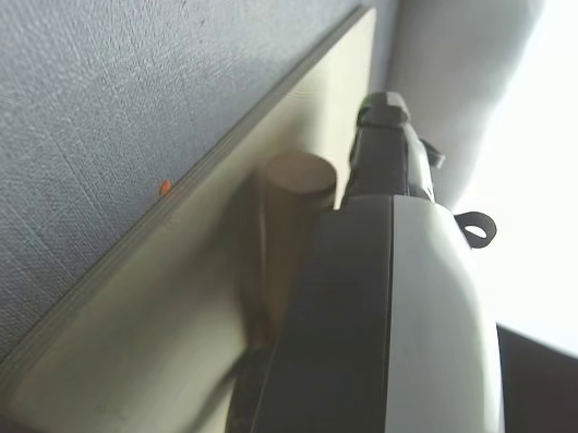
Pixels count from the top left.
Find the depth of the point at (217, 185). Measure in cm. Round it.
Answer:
11
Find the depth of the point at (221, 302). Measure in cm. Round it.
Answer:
14
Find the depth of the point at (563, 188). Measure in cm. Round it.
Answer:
32
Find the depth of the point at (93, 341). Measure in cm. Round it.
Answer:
8
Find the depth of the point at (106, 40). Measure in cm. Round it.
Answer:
7
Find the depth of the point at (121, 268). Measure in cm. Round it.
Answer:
9
